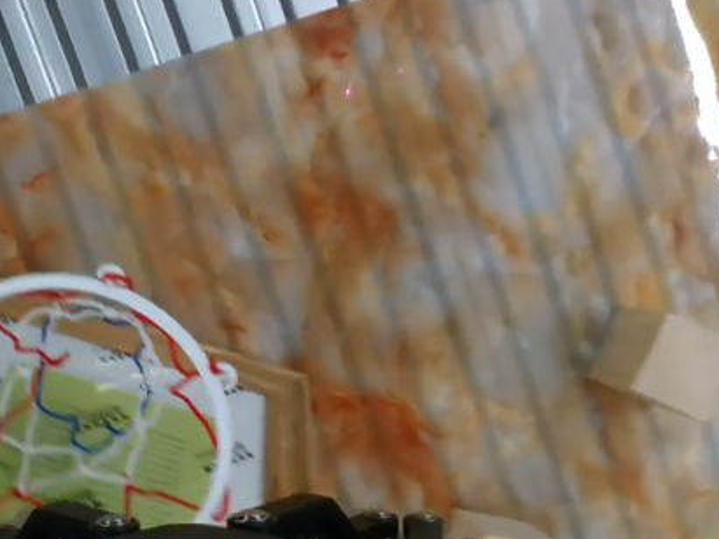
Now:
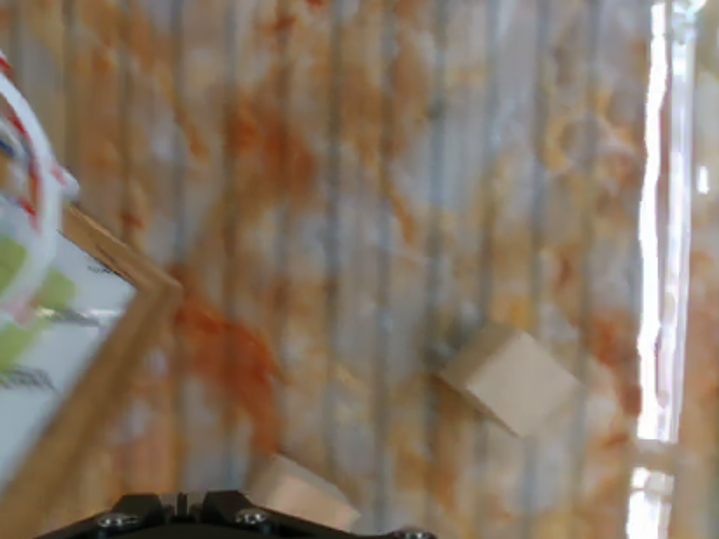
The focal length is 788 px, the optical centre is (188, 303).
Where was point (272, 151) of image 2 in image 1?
[348, 214]
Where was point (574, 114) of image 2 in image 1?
[633, 73]
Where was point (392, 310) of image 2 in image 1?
[521, 328]
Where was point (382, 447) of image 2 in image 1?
[557, 466]
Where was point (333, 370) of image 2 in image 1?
[482, 407]
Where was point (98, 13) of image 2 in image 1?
[134, 142]
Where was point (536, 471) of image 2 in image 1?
[716, 437]
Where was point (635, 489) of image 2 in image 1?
out of view
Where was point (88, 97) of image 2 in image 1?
[150, 225]
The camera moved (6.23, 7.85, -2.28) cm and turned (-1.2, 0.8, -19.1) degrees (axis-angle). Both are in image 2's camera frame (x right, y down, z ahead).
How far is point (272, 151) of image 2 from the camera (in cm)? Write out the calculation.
Same point in image 1: (348, 214)
Lens distortion: small
Corrected for the turn = (348, 214) rotated by (1.2, -0.8, 19.1) degrees = (360, 253)
Disparity in y = 253 - 151 = 102 px
Pixels from centre = 253 - 303 = -50 px
Depth = (focal length · move down - pixels from centre · move ahead) / disparity = (788 · 7.85 - (-50) · (-2.28)) / 102 = (6185.8 - 114) / 102 = 6071.8 / 102 = 59.5 cm
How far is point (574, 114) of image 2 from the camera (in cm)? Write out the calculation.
Same point in image 1: (633, 73)
Lens distortion: small
Corrected for the turn = (633, 73) rotated by (1.2, -0.8, 19.1) degrees = (674, 214)
Disparity in x = 674 - 574 = 100 px
Pixels from centre = 674 - 188 = 486 px
Depth = (focal length · move right - pixels from centre · move ahead) / disparity = (788 · 6.23 - 486 · (-2.28)) / 100 = (4909.24 - (-1108.08)) / 100 = 6017.32 / 100 = 60.2 cm
